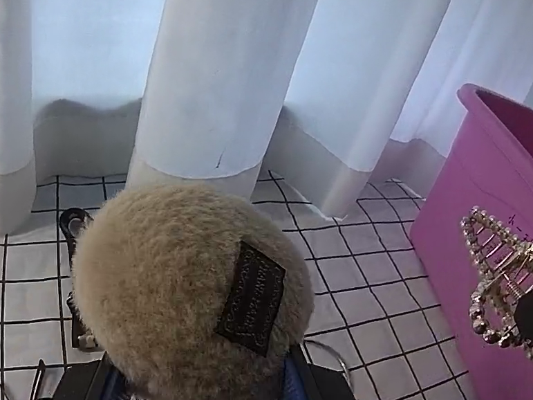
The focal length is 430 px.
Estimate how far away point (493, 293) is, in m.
0.135
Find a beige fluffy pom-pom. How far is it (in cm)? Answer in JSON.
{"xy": [188, 296], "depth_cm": 8.9}
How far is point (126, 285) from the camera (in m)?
0.090
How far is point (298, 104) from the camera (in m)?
0.413
